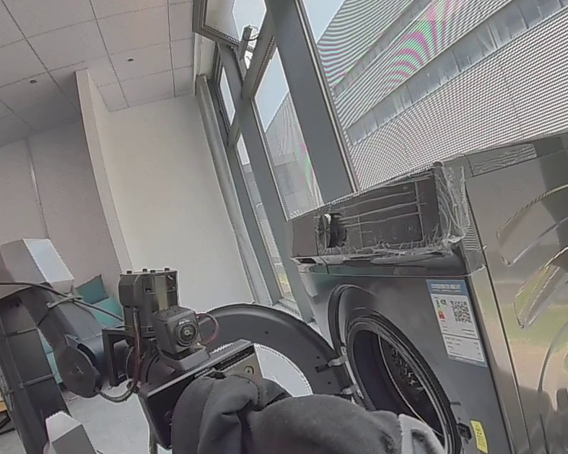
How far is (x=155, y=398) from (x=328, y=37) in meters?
1.799

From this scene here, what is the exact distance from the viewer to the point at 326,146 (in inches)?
73.20

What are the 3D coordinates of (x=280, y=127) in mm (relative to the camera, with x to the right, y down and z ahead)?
(-45, -788, 2985)

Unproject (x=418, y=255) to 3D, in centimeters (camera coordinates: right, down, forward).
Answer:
(15.7, 3.5, 42.1)

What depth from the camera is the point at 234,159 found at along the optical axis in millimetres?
4568

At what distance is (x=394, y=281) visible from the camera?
512 mm

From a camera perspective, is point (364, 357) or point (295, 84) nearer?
point (364, 357)

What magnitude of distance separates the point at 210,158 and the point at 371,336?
436.7 centimetres

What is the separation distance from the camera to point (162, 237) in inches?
182.71

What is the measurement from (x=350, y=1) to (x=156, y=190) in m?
3.744

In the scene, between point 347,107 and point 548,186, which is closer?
point 548,186

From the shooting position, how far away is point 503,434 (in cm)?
37.5

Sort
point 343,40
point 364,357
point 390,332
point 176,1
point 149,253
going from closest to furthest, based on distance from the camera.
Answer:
1. point 390,332
2. point 364,357
3. point 343,40
4. point 176,1
5. point 149,253

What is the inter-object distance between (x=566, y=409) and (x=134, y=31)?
3.990 m

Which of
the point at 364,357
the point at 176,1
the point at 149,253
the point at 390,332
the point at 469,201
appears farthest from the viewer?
the point at 149,253

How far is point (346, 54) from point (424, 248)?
144.1 centimetres

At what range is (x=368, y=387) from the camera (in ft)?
2.641

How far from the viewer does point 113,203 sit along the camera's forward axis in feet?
12.444

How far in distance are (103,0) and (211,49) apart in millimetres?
1416

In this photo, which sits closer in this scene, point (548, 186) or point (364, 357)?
point (548, 186)

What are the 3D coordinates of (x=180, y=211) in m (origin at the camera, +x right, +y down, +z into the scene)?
(-1.283, -0.183, 4.721)

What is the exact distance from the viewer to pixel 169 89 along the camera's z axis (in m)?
4.671

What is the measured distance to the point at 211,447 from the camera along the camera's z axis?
19.1 centimetres
